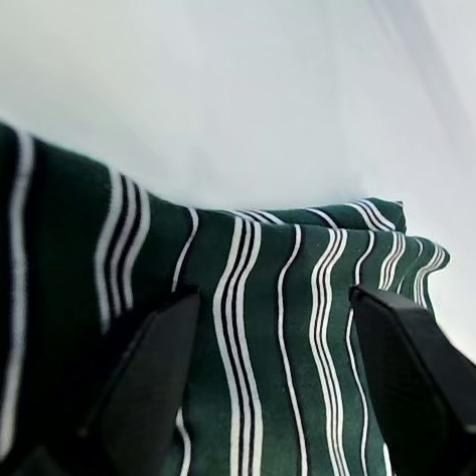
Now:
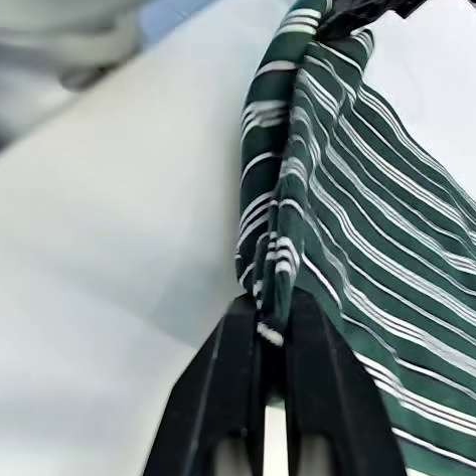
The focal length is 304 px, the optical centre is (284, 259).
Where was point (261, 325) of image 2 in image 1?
moved
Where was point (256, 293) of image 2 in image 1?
on the gripper
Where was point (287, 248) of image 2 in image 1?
moved
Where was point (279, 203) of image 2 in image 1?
moved
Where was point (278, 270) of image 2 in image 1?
moved
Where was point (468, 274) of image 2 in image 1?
hidden
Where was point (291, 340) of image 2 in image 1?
on the gripper
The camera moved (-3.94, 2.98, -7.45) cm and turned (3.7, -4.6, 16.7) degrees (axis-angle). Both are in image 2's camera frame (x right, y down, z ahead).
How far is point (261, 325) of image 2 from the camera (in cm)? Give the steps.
Same point in image 1: it moved, so can't triangulate
Estimated depth ≈ 7.4 cm
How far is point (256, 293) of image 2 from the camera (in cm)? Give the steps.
Same point in image 1: it moves with the camera, so can't triangulate
Estimated depth ≈ 8.1 cm
